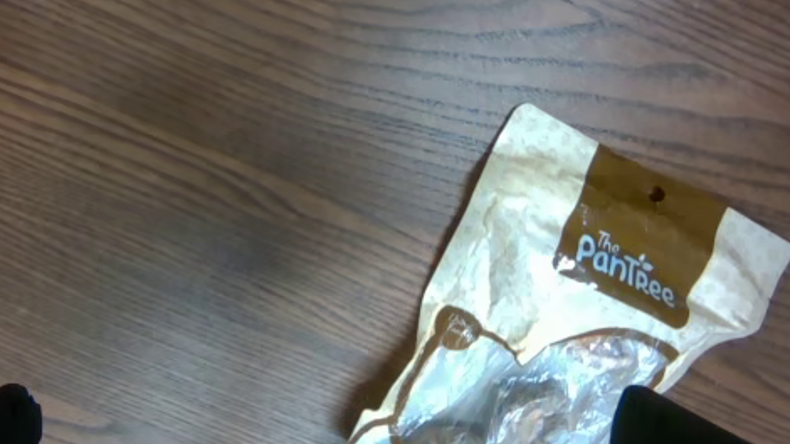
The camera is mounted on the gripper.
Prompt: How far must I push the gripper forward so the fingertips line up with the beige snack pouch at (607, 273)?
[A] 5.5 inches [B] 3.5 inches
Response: [A] 5.5 inches

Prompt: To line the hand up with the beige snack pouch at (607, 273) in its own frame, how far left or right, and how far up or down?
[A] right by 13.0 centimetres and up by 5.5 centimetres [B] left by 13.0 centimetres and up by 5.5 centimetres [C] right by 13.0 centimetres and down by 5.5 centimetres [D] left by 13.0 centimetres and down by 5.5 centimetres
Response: [C] right by 13.0 centimetres and down by 5.5 centimetres

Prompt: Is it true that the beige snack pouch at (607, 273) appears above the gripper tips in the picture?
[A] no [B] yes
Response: [B] yes

